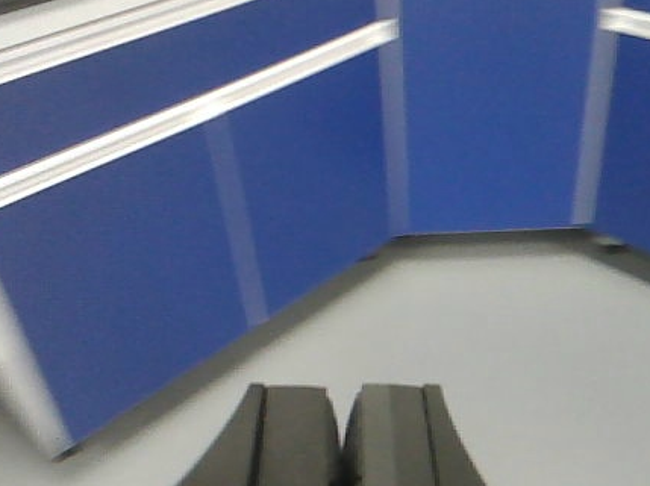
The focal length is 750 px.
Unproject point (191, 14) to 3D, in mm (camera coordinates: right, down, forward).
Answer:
(-179, -308, 1016)

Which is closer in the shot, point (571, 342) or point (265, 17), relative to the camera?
point (265, 17)

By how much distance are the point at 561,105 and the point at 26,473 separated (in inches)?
42.40

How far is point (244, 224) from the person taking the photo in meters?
1.182

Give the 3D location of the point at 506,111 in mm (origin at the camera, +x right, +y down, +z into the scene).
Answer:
(313, -227, 1279)

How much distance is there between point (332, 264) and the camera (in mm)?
1340

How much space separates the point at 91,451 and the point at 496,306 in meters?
0.762

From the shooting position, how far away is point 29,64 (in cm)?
91.2

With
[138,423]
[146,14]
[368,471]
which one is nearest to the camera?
[368,471]

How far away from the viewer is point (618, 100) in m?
1.247

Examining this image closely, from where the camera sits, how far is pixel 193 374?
1316 millimetres

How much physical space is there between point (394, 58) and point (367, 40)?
0.195ft

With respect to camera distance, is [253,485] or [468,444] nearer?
[253,485]

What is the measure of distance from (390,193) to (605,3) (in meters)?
0.471

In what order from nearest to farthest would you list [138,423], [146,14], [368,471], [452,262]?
[368,471], [146,14], [138,423], [452,262]

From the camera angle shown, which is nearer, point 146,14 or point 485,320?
point 146,14

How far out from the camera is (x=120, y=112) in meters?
0.990

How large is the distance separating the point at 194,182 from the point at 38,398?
14.76 inches

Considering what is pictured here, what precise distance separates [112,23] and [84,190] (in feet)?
0.711

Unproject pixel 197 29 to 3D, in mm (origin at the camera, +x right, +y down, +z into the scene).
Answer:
(-172, -291, 1027)

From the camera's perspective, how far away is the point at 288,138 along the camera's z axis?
1161mm

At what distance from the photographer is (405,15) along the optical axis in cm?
122.0

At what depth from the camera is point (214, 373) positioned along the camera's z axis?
1.323 m
